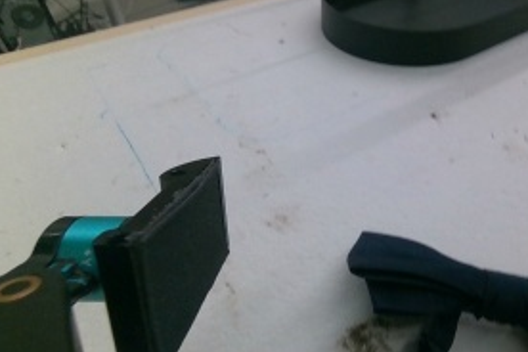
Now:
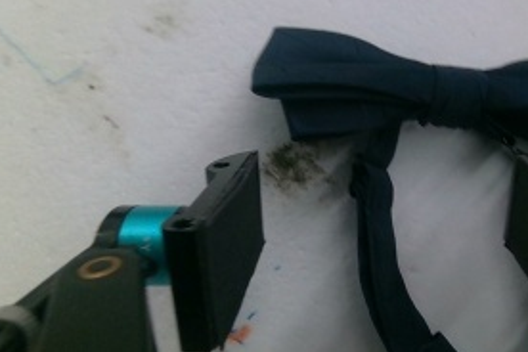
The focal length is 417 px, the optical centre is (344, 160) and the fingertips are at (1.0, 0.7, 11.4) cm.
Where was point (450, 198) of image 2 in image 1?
out of view
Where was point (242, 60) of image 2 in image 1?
[333, 253]
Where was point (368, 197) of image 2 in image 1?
out of view
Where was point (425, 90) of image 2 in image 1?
[478, 286]
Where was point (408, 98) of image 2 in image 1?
[464, 291]
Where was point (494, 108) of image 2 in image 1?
out of view
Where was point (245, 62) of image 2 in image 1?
[336, 254]
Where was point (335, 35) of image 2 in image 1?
[407, 241]
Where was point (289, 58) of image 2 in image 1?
[373, 252]
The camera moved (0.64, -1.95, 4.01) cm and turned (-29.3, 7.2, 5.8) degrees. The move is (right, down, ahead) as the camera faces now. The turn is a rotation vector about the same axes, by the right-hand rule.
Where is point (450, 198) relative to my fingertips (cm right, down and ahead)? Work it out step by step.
Match in image 1: out of view, so can't triangulate
Depth by eye: about 13.9 cm
Right of the camera = (x - centre x) * depth / focal length = (450 - 344) * 13.9 / 417 = 3.5 cm
Down from the camera = (y - centre y) * depth / focal length = (198 - 160) * 13.9 / 417 = 1.3 cm
Offset = (right, down, depth) - fingertips = (3.5, 1.3, 13.9) - (1.0, 0.7, 11.4) = (2.5, 0.6, 2.5) cm
If I closed now, would that point be between the fingertips? no
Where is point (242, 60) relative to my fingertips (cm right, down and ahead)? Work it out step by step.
Match in image 1: (333, 253)
Lens distortion: small
Corrected for the turn = (333, 253) rotated by (29.3, -7.2, -5.8) degrees = (277, 38)
Disparity in x = 277 - 242 = 35 px
Pixels from centre = 277 - 344 = -67 px
Depth = (focal length * move right - pixels from centre * move ahead) / disparity = (417 * 0.64 - (-67) * 4.01) / 35 = (266.88 - (-268.67)) / 35 = 535.55 / 35 = 15.3 cm
Right of the camera = (x - centre x) * depth / focal length = (242 - 344) * 15.3 / 417 = -3.7 cm
Down from the camera = (y - centre y) * depth / focal length = (60 - 160) * 15.3 / 417 = -3.7 cm
Offset = (right, down, depth) - fingertips = (-3.7, -3.7, 15.3) - (1.0, 0.7, 11.4) = (-4.7, -4.4, 3.9) cm
If I closed now, would that point be between the fingertips? no
